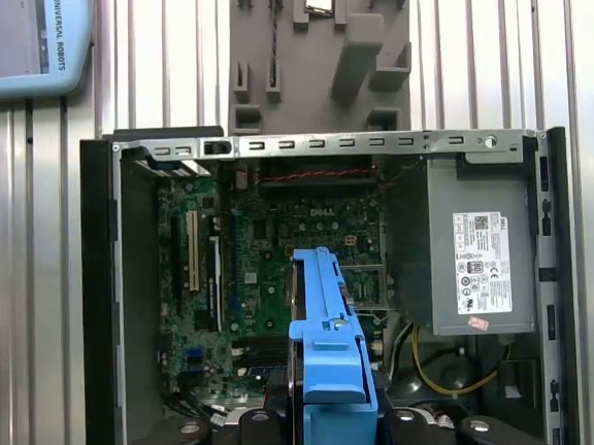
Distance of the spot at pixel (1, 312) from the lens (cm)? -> 46
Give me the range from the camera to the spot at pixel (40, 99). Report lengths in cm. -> 48
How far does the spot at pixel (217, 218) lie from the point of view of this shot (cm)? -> 39
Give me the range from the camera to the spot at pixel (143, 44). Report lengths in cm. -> 48
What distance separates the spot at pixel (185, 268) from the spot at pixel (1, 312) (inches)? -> 9
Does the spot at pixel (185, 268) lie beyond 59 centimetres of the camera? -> no
